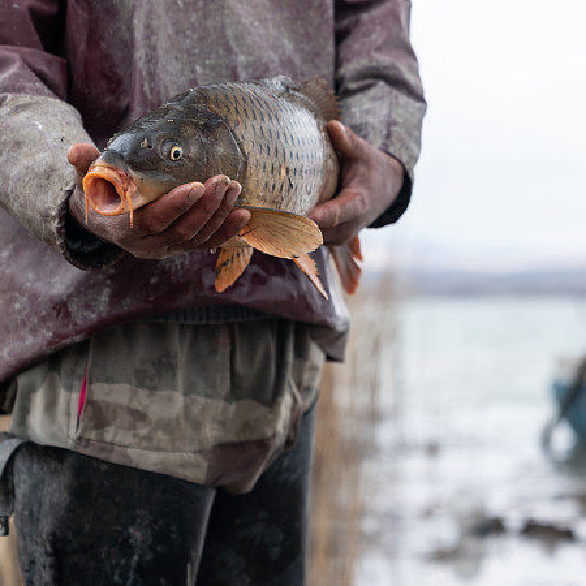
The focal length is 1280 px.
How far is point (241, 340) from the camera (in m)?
1.484
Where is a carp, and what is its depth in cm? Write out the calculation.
Position in the image: (241, 153)
Opposite edges: (111, 139), (335, 189)
Size in pixels = √((335 - 111)² + (189 - 139)²) = 230 px
Actual size ≈ 22.9 cm
Distance = focal length × actual size / size in pixels = 1280 × 22.9 / 230 = 127.4 cm
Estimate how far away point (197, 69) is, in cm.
144.6
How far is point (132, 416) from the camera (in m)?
1.411
